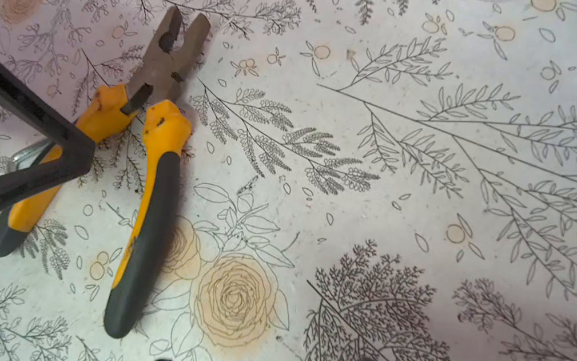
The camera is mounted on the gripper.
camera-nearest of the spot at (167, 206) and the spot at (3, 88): The spot at (3, 88)
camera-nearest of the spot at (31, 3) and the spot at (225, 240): The spot at (225, 240)
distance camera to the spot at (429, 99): 0.189 m
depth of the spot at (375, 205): 0.179 m
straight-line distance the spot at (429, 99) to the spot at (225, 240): 0.117 m
